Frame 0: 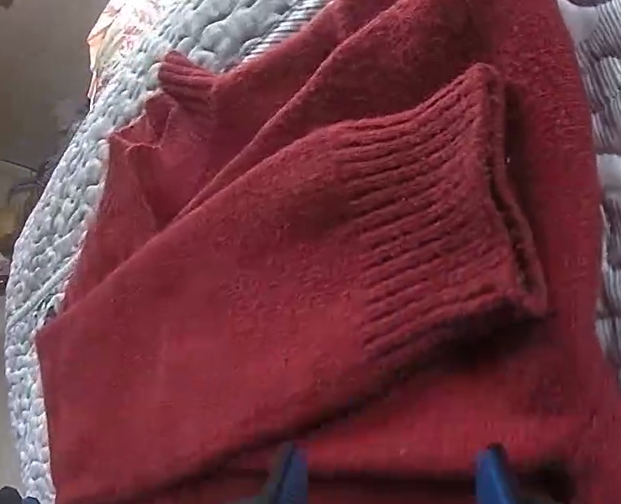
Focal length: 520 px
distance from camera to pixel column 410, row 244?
Roughly 16.1 cm.
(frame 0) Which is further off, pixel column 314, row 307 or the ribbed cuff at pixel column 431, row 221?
Pixel column 314, row 307.
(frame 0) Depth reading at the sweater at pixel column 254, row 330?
Roughly 21.7 cm.
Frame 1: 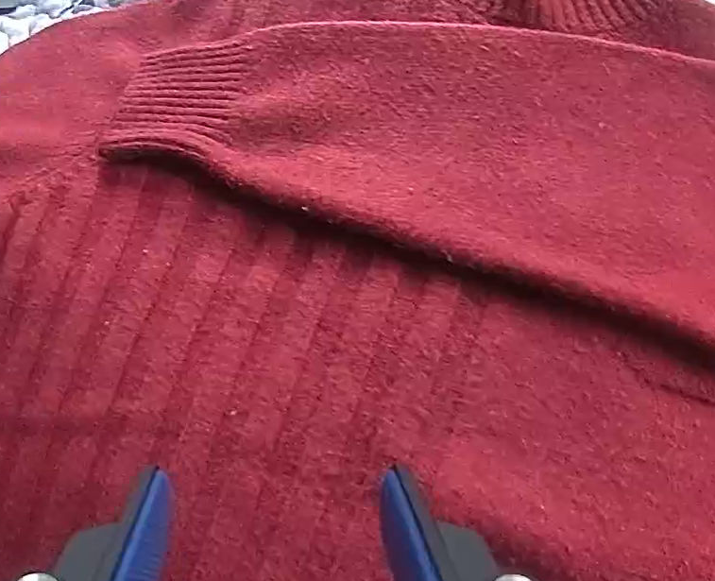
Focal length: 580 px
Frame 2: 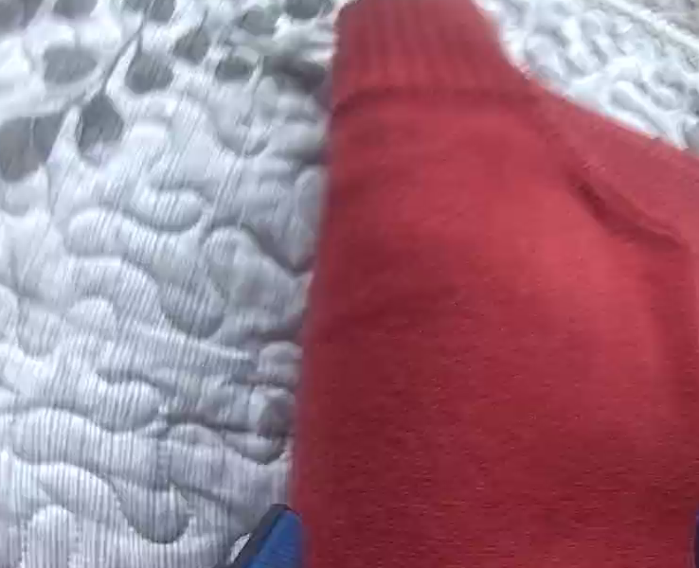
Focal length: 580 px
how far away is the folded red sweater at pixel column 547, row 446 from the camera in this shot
Roughly 16.5 cm.
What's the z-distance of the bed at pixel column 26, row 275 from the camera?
Roughly 17.0 cm.
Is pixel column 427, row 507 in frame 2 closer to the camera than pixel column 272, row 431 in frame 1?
Yes.
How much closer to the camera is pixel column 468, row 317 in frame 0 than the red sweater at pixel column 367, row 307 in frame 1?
8.7 cm.
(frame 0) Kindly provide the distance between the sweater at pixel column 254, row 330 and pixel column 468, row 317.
Roughly 10.5 cm.
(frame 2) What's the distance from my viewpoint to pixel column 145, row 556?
Roughly 16.2 cm.
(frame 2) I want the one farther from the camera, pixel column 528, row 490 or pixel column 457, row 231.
Pixel column 457, row 231.
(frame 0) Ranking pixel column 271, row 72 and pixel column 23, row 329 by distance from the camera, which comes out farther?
Pixel column 23, row 329.
